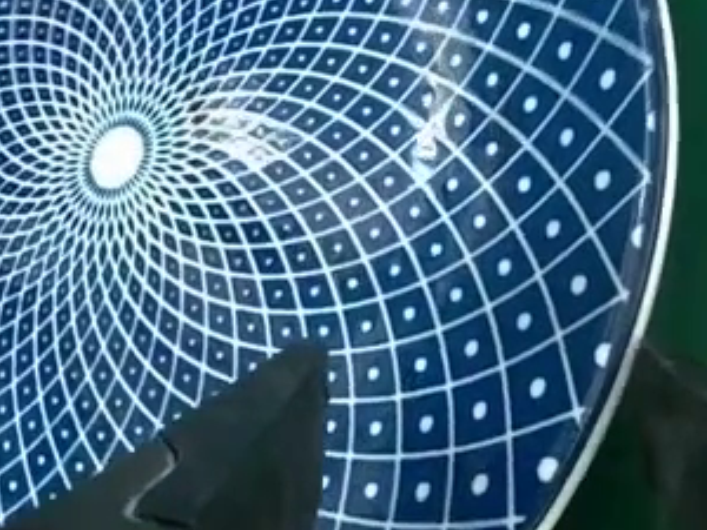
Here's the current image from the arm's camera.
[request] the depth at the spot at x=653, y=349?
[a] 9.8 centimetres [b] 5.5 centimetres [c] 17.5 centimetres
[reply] a
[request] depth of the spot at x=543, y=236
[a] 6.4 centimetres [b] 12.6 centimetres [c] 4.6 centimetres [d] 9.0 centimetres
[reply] b
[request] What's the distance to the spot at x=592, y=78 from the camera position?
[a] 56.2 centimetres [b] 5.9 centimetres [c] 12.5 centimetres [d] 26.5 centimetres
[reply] c
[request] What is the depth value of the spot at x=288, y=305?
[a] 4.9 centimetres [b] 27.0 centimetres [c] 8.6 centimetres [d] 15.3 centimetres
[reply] d
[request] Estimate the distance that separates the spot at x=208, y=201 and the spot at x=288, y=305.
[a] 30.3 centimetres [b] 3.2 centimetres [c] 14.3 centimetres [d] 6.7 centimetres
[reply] b
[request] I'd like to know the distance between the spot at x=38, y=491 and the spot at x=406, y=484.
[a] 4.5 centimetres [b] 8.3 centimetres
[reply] b
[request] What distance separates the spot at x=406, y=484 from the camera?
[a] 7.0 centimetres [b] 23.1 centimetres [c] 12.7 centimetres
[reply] c
